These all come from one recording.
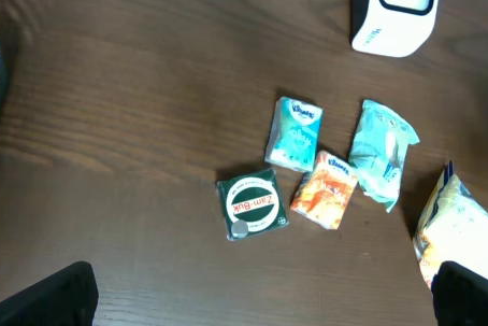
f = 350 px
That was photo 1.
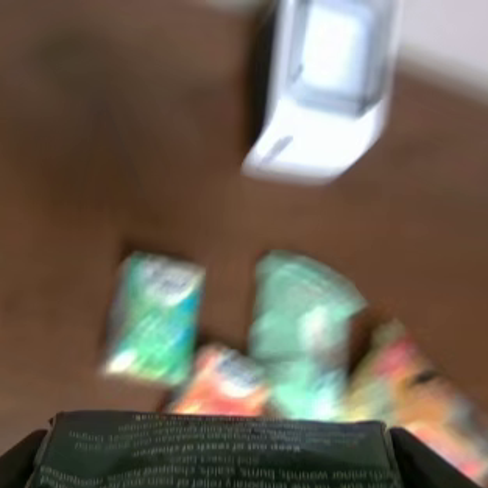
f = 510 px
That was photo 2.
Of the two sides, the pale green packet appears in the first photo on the right.
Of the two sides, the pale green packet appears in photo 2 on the left.
